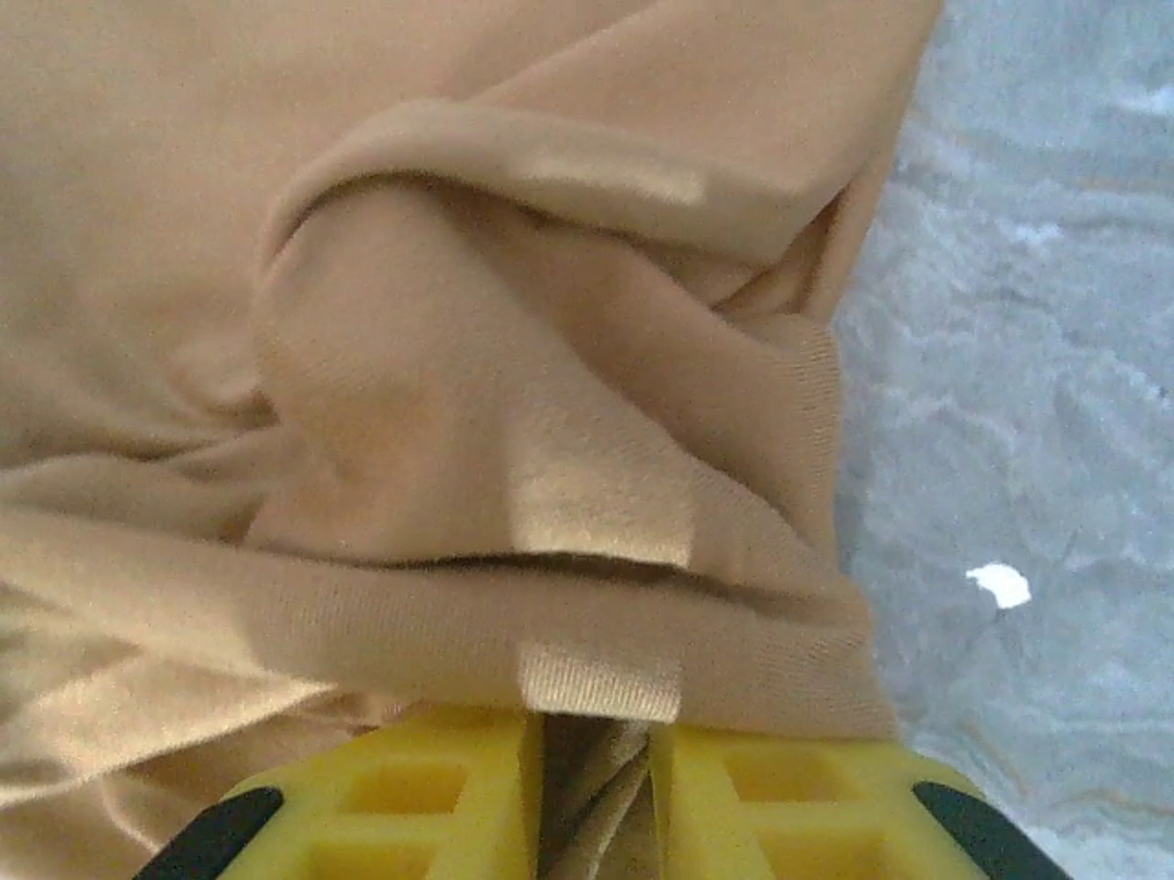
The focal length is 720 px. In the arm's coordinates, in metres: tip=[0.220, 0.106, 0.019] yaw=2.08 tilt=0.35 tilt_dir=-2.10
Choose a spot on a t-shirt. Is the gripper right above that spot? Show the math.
T-shirt: at (553, 406)
Spot straight below the gripper: (597, 711)
Offset right in the picture ≈ -0.002 m
Offset up in the picture ≈ 0.041 m
Picture right, in the arm's axes = (cos(yaw), sin(yaw)) = (cos(2.08), sin(2.08)) = (-0.487, 0.873)
Picture up, in the arm's axes = (-sin(yaw), cos(yaw)) = (-0.873, -0.487)
Move = offset right × picture right + offset up × picture up = -0.002 × (-0.487, 0.873) + 0.041 × (-0.873, -0.487) = (-0.035, -0.022) m
Target = tip + move = (0.220, 0.106) + (-0.035, -0.022) = (0.185, 0.084) m
Length of the move = √((-0.035)² + (-0.022)²) = 0.041 m
Lined up (within 0.02 m)? 0.041 ≥ 0.02, so no
